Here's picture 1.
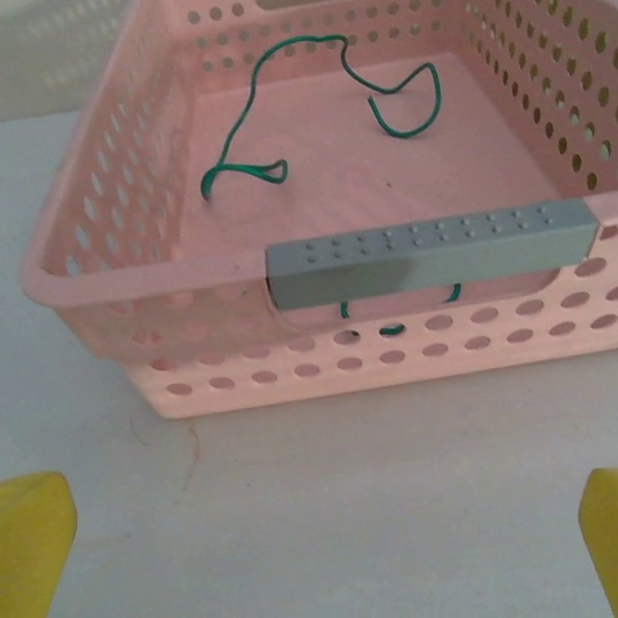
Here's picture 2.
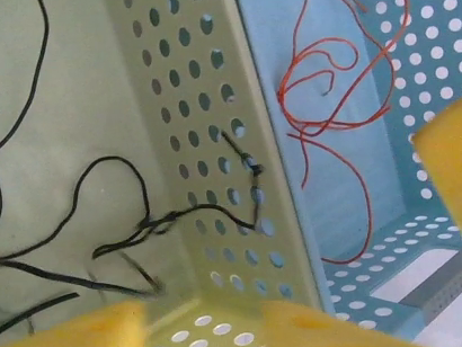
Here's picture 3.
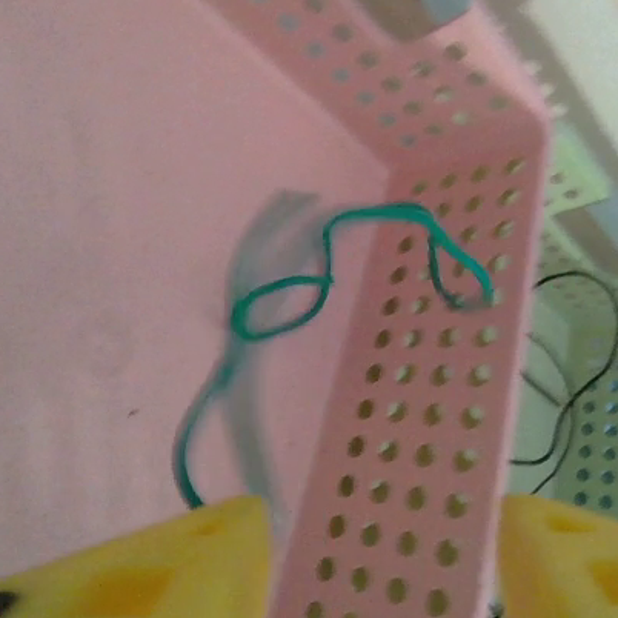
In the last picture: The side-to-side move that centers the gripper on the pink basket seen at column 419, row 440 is 1.4 cm right.
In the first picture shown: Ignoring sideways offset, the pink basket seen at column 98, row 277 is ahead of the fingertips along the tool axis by 4.8 cm.
